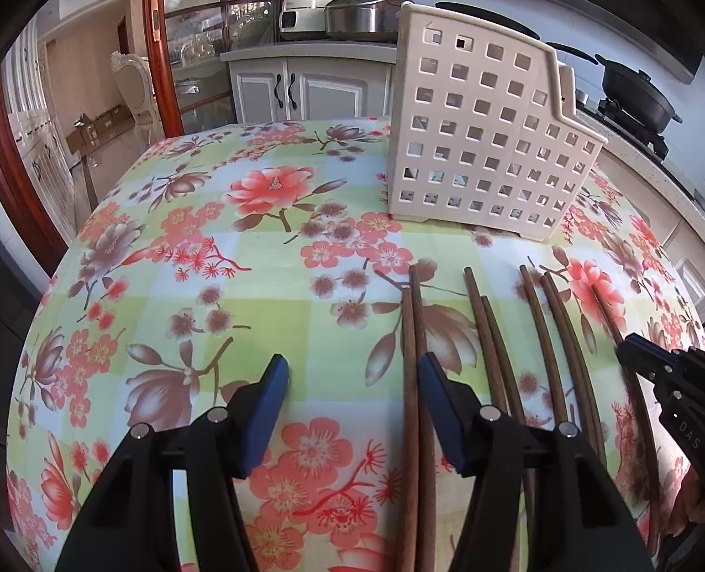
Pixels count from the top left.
Question: In this photo, does the beige perforated utensil holder at (483, 141) lie less than 70 millimeters from the point the shot was taken from? Reply YES or NO.
Answer: NO.

Question: Is the separation between the floral tablecloth at (264, 246) and the camera under 270 millimeters? Reply YES or NO.
Answer: YES.

Question: Distance of the floral tablecloth at (264, 246) relative to the beige perforated utensil holder at (483, 141)? Tell me briefly.
Answer: I'd say 150 millimeters.

Question: From where this photo was taken, how far away is point (433, 109)? Tell me briefly.
Answer: I'd estimate 125 millimeters.

